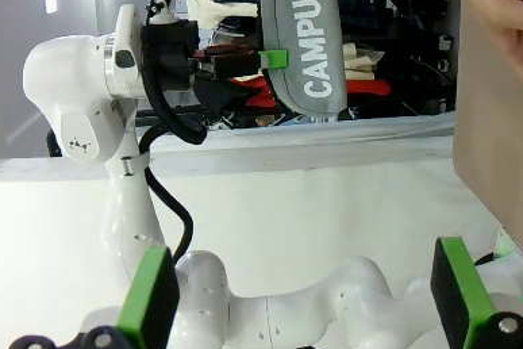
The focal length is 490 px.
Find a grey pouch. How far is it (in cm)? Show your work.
Pixel: (300, 19)
Edge pixels: (262, 40), (341, 32)
Span in pixels = sqrt((341 - 262)**2 + (40 - 32)**2) = 79 px
True span ~ 10.0 cm
Depth = focal length * true span / span in pixels = 490 * 10.0 / 79 = 62.0 cm
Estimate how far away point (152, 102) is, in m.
0.573
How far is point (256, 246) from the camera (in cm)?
194.6
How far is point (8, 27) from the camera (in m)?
2.265
